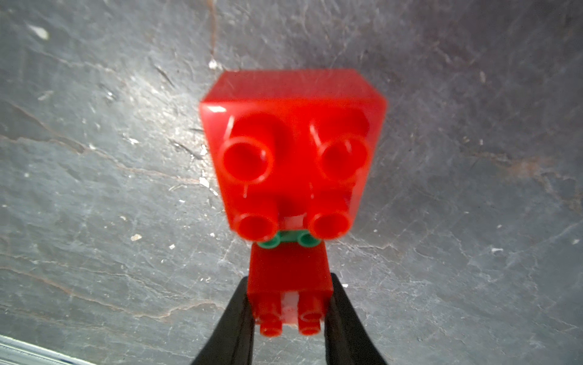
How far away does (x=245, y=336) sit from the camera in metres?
0.074

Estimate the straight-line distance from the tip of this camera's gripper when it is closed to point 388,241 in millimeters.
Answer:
66

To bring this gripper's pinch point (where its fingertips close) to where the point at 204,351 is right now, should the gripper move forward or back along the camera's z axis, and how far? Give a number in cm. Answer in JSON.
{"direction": "back", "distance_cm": 3.4}

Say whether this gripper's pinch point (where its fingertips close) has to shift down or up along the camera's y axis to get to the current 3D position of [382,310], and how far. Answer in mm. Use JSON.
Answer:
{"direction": "down", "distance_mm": 43}

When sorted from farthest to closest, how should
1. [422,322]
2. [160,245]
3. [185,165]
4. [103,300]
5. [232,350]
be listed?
[422,322] → [103,300] → [160,245] → [185,165] → [232,350]

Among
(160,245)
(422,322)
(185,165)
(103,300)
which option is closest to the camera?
(185,165)

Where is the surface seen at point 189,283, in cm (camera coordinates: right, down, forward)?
(-6.4, 6.5, 13.3)

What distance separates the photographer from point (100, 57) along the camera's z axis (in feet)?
0.240

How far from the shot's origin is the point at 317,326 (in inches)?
3.13

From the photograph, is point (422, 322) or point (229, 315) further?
point (422, 322)

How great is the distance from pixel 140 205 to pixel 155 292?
0.068 m

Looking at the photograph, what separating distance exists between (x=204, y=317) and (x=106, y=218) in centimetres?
9.5

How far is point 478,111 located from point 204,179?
0.124 meters

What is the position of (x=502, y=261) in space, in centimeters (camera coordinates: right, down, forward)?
(13.9, 5.1, 13.2)

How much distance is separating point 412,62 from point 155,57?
3.74 inches

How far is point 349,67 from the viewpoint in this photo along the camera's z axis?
7.7 centimetres

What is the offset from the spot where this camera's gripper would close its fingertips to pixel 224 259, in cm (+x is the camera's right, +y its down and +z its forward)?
(-3.8, -0.4, 2.8)

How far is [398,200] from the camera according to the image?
0.107 meters

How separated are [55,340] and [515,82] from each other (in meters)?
0.324

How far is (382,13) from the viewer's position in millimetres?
70

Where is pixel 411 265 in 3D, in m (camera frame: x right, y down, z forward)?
(0.080, 0.052, 0.131)

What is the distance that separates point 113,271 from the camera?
0.412 feet

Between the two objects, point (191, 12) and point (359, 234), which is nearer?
point (191, 12)

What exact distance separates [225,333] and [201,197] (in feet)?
0.187

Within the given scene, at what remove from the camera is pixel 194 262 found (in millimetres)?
124

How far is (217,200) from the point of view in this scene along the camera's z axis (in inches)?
4.06

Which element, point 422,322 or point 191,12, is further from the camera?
point 422,322
